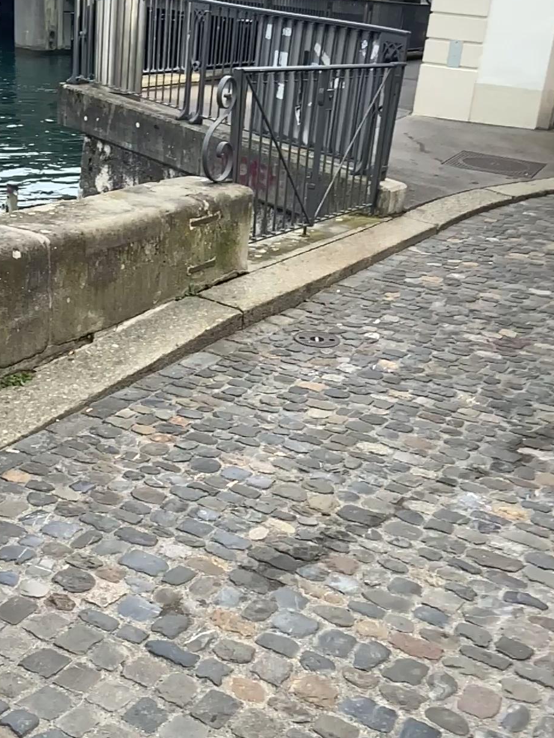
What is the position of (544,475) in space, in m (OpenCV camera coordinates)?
(0.95, 0.38, 3.44)

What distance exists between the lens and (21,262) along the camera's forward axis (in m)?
3.79

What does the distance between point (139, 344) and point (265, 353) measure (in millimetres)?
581

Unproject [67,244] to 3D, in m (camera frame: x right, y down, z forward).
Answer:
(-0.88, -0.52, 4.01)

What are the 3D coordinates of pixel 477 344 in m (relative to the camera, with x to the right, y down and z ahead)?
(0.98, -0.12, 4.75)

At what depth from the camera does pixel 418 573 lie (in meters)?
2.77

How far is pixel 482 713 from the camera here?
2.21 meters

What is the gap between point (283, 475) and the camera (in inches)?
130

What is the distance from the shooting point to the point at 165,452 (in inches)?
135

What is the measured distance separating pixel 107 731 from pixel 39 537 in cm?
87

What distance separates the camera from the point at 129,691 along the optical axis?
2.21 metres

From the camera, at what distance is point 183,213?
15.9ft

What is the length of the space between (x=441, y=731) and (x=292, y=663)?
397mm

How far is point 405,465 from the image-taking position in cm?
342

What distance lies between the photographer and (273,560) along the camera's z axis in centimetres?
279
